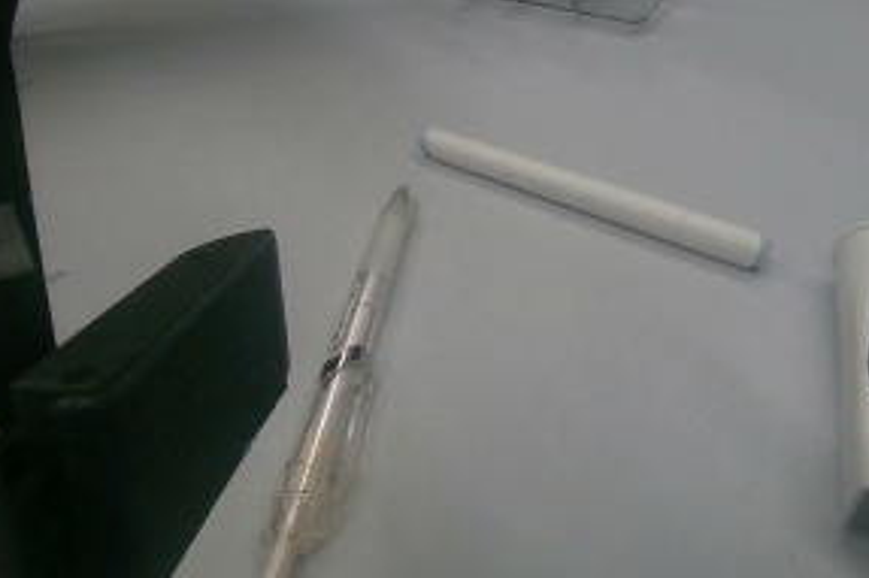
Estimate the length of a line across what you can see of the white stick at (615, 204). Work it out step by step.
True span ≈ 14.0 cm
Endpoints: (421, 140), (763, 254)
Span in pixels = √((763 − 421)² + (254 − 140)²) = 360 px
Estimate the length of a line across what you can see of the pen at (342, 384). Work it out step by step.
True span ≈ 1.4 cm
Endpoints: (320, 378), (370, 392)
Span in pixels = √((370 − 320)² + (392 − 378)²) = 52 px
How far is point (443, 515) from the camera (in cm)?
15.6
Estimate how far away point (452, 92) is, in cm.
33.0
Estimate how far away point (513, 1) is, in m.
0.43
